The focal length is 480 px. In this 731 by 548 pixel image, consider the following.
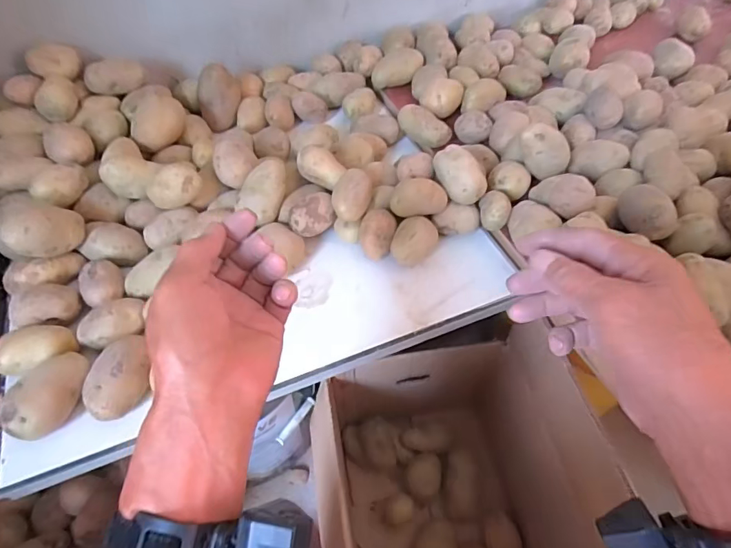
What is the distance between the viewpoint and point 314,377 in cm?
52.0

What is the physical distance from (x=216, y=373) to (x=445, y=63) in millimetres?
722

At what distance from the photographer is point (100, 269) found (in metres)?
0.558

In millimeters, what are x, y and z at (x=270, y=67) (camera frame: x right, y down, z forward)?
(-163, -353, 815)

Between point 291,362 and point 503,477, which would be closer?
point 291,362

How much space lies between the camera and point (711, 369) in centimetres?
23.2

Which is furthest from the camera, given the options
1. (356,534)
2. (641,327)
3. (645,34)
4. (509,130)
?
(645,34)

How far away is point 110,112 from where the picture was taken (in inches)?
26.95

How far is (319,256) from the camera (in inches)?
24.05

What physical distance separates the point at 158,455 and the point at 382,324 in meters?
0.334

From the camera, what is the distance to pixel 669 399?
241 mm

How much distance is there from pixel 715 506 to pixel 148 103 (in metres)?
0.725

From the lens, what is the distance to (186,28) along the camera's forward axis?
0.761 m

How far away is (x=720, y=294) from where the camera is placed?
0.468 m

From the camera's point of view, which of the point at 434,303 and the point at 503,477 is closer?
the point at 434,303

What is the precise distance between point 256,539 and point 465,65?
2.540 ft

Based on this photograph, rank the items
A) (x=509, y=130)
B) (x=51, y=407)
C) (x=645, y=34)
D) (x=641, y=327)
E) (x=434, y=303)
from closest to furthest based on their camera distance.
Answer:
1. (x=641, y=327)
2. (x=51, y=407)
3. (x=434, y=303)
4. (x=509, y=130)
5. (x=645, y=34)

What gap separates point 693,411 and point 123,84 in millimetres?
780

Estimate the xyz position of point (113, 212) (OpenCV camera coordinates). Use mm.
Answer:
(-328, -80, 621)

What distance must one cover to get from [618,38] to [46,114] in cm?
100.1

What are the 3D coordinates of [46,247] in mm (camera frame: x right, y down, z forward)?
(-364, -30, 543)

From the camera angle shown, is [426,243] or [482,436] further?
[482,436]

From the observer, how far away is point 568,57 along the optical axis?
2.632 feet
